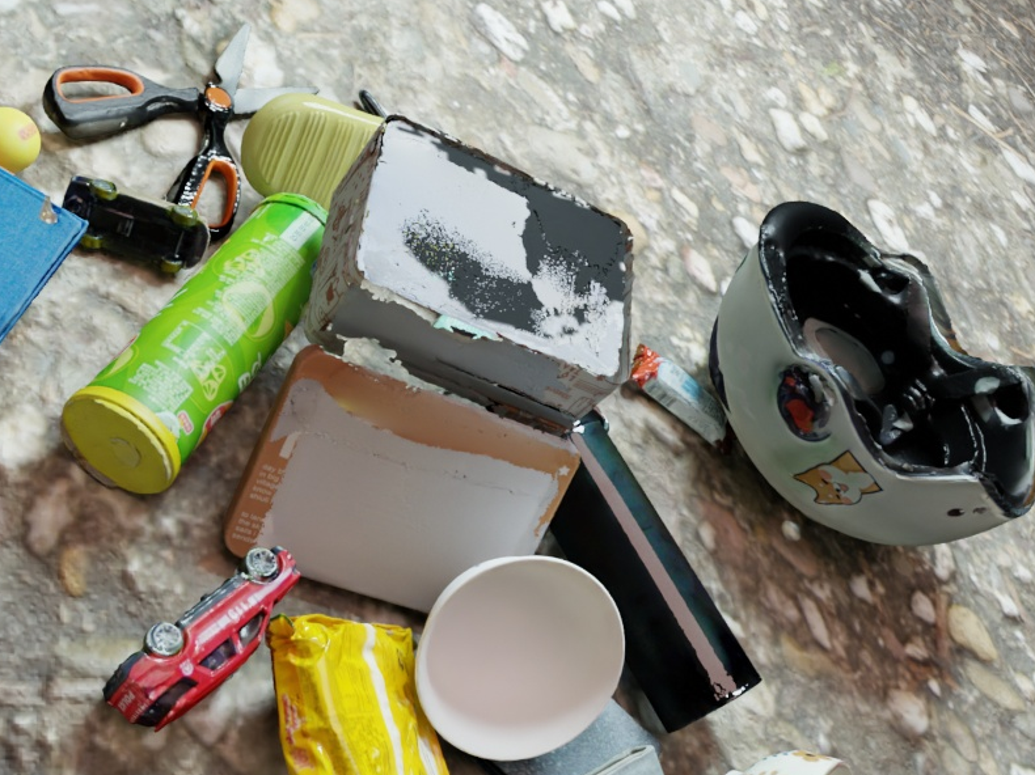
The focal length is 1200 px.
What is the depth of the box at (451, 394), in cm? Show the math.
Edge pixels: (518, 168), (376, 599)
Actual span parallel to the image plane ≈ 26.2 cm
Span in the image = √((518 - 376)² + (599 - 168)²) = 454 px
Depth = focal length · actual span / span in the image = 1200 · 26.2 / 454 = 69.3 cm
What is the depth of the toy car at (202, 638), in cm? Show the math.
Edge pixels: (115, 709), (295, 560)
Actual span parallel to the image plane ≈ 12.1 cm
Span in the image = √((295 - 115)² + (709 - 560)²) = 234 px
Depth = focal length · actual span / span in the image = 1200 · 12.1 / 234 = 62.1 cm
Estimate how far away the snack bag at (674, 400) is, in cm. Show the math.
Edge pixels: (633, 358), (727, 431)
Actual span parallel to the image plane ≈ 9.0 cm
Span in the image = √((727 - 633)² + (431 - 358)²) = 119 px
Depth = focal length · actual span / span in the image = 1200 · 9.0 / 119 = 90.8 cm
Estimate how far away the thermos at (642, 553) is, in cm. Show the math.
Edge pixels: (571, 430), (734, 699)
Actual span parallel to the image plane ≈ 20.4 cm
Span in the image = √((734 - 571)² + (699 - 430)²) = 315 px
Depth = focal length · actual span / span in the image = 1200 · 20.4 / 315 = 77.7 cm
